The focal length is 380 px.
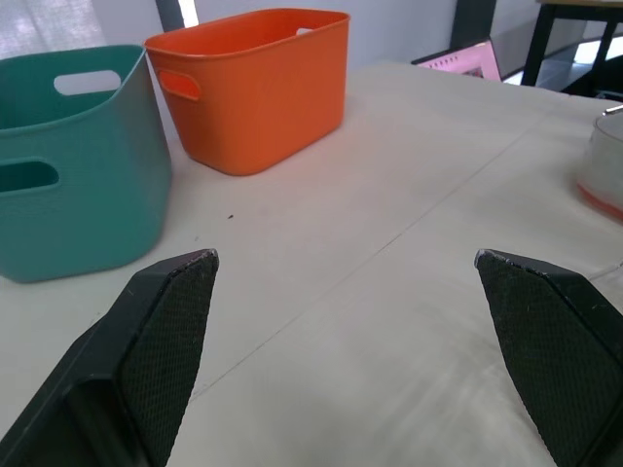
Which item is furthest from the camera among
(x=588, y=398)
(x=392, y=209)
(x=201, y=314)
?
(x=392, y=209)

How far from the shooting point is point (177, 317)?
7.4 cm

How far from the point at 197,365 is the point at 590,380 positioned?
75 millimetres

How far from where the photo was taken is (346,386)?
0.250m

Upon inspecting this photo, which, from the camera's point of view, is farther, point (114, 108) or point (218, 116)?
point (218, 116)

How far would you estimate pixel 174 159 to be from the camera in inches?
21.55

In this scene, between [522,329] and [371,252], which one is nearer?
[522,329]

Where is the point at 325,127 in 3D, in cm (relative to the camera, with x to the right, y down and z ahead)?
(1.6, -15.3, 56.2)

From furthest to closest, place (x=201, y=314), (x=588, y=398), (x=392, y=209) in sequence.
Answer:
(x=392, y=209), (x=201, y=314), (x=588, y=398)

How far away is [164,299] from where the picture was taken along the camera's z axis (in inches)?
2.72

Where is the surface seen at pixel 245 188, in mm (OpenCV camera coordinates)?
(-84, -54, 466)

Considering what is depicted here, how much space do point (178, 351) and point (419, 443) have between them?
0.196 m

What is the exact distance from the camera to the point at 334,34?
0.496m

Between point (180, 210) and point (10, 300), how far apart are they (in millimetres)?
178

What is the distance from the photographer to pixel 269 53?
0.425 metres

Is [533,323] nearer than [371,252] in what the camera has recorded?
Yes

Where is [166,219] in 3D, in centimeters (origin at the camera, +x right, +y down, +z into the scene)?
(-16.4, -1.4, 42.5)

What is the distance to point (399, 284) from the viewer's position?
32.0 cm

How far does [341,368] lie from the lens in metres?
0.261

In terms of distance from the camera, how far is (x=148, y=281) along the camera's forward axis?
0.072m

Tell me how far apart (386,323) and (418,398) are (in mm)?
61

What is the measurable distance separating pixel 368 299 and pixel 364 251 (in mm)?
60

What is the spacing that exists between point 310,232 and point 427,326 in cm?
15.4
